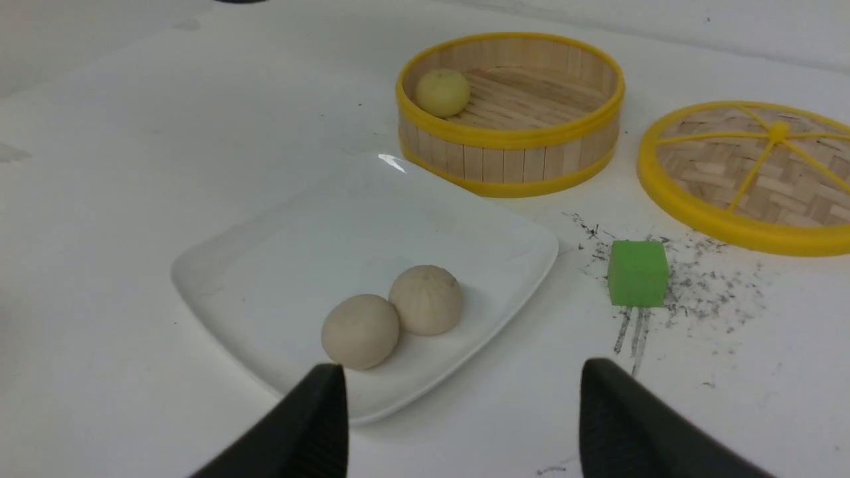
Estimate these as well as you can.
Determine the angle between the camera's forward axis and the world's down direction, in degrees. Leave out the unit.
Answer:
51
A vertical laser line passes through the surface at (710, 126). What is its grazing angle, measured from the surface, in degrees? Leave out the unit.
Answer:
76
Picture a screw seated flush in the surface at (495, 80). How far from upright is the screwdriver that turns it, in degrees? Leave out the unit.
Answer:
5
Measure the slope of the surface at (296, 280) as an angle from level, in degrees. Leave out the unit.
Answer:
0
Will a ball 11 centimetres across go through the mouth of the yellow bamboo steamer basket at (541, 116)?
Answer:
Yes
